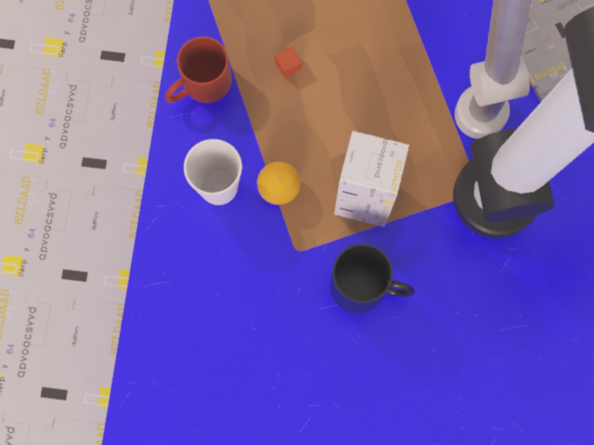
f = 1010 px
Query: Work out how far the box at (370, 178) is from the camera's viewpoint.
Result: ~4.2 feet
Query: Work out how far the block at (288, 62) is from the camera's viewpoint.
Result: ~4.9 feet
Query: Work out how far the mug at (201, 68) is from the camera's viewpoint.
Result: ~5.0 feet
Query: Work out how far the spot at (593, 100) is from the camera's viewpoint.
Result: ~3.1 feet
